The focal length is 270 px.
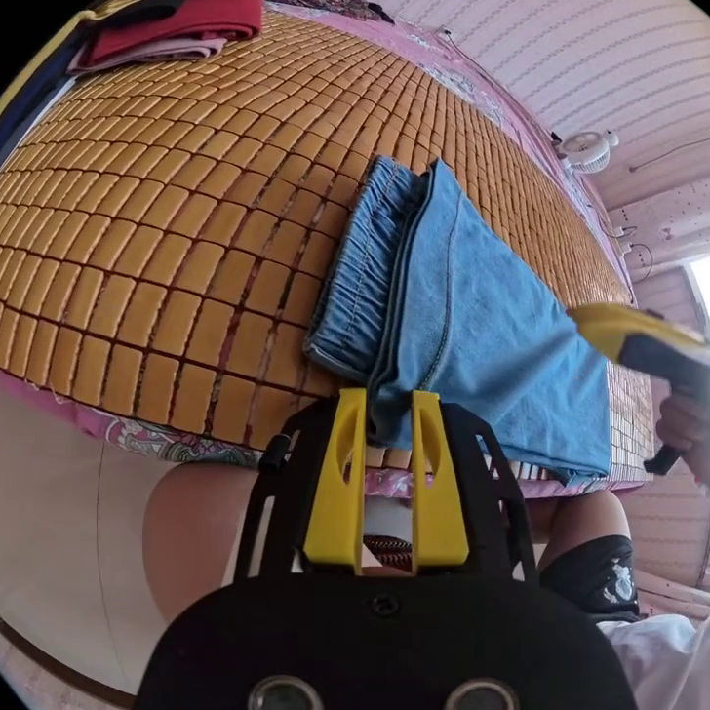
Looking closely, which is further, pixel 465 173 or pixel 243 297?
pixel 465 173

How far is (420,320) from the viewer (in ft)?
0.689

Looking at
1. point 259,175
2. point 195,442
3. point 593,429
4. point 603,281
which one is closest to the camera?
point 195,442

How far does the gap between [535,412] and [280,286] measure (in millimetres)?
314

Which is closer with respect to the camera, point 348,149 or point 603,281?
point 348,149

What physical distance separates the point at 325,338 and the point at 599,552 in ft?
2.152

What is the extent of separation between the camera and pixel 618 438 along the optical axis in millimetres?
494

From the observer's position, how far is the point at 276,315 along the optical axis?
210 millimetres

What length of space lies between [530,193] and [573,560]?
2.862 ft

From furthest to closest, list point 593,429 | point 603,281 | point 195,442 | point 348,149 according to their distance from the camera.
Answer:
point 603,281 → point 593,429 → point 348,149 → point 195,442

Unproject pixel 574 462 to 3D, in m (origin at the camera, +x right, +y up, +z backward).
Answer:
(0.330, -0.157, -0.306)

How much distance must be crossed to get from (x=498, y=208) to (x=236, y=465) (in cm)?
57.2

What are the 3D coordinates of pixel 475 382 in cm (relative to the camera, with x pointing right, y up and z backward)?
(10.8, -2.4, -23.0)

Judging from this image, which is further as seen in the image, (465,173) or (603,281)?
(603,281)

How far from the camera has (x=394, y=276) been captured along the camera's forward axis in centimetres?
21.4

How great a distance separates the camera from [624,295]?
90.6cm

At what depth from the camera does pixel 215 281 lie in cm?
19.9

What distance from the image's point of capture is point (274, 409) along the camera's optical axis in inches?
7.72

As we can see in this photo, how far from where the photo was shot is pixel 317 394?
20.8cm

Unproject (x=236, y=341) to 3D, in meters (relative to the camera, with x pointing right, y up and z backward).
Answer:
(-0.087, 0.011, -0.195)

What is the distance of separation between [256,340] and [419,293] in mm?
131

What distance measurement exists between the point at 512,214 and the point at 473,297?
1.219ft

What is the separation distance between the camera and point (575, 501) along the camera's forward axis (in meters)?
0.462
